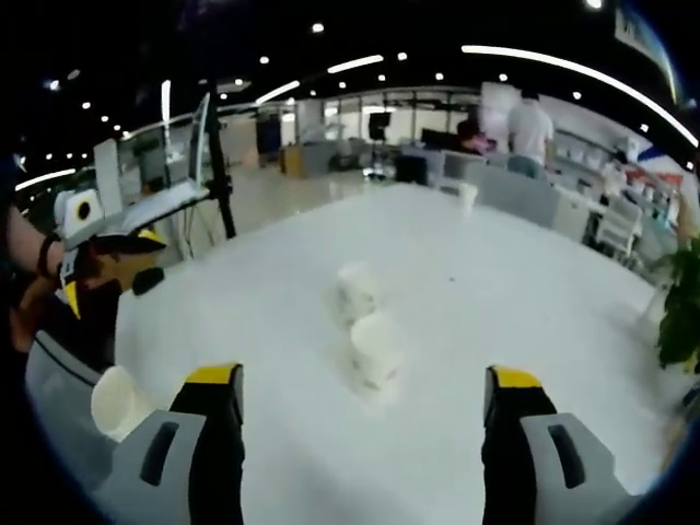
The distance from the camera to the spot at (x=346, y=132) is 193.8 in.
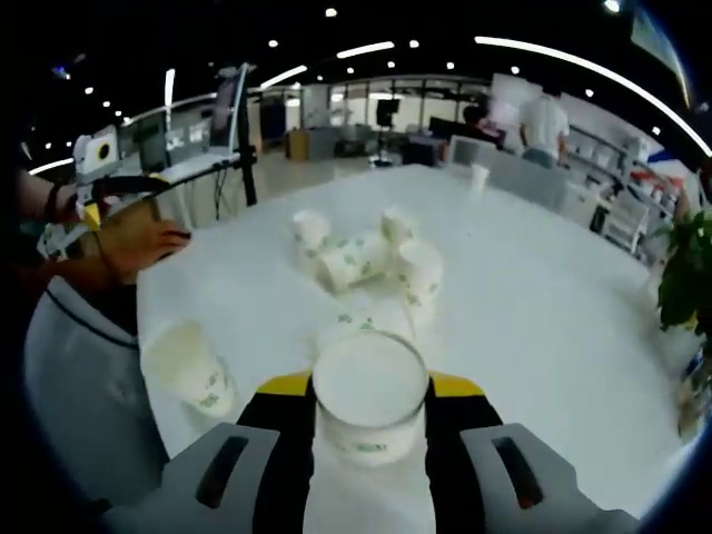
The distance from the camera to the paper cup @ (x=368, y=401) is 3.4 in.
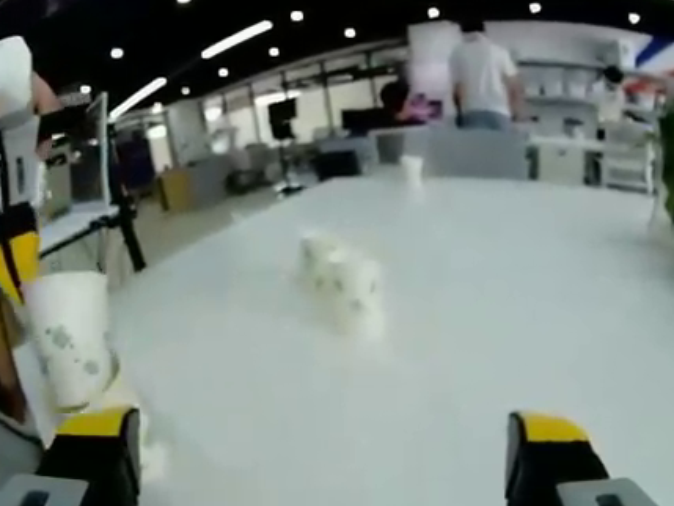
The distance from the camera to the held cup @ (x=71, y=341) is 6.0 in.
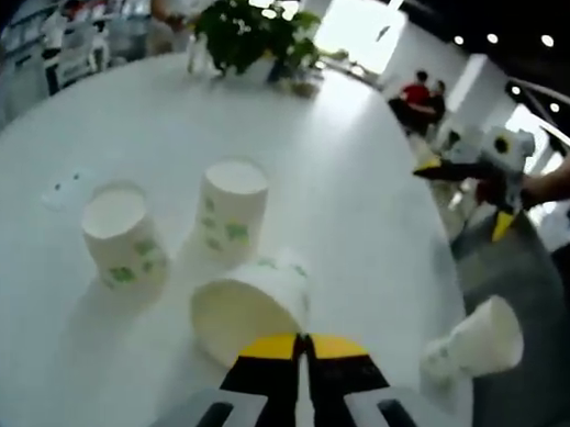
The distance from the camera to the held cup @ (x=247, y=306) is 4.3 in.
